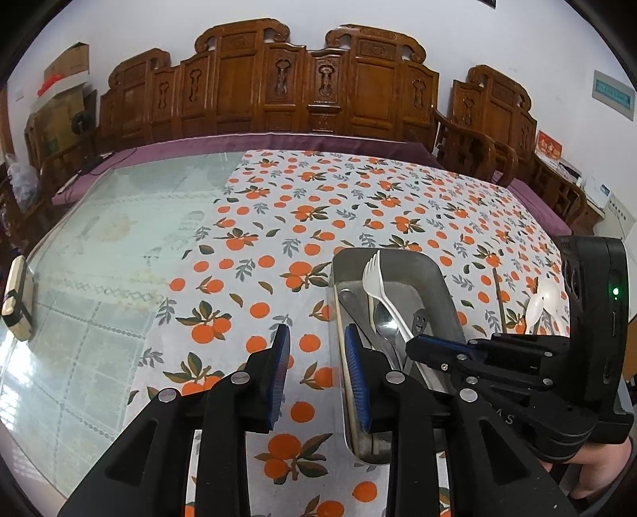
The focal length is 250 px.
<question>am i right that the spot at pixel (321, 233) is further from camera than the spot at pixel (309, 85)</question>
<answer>No</answer>
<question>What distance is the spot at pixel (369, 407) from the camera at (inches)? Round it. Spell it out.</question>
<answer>Three inches</answer>
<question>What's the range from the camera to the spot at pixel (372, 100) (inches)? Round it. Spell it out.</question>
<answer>Thirty-nine inches</answer>
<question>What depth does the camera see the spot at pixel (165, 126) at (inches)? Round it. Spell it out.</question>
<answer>Forty inches</answer>
